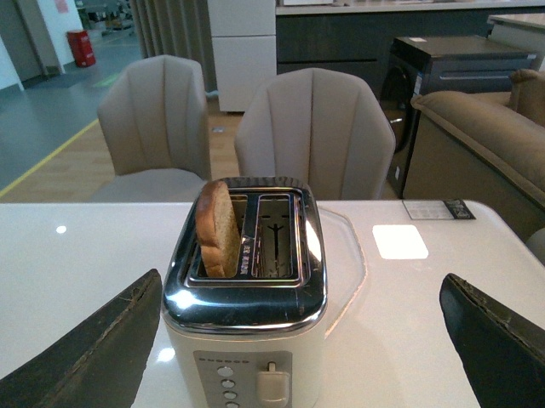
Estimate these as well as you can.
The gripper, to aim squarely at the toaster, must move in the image down.
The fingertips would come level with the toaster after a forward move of eleven centimetres.
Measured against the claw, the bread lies left.
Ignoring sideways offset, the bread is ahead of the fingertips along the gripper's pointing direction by nineteen centimetres.
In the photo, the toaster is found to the left of the gripper.
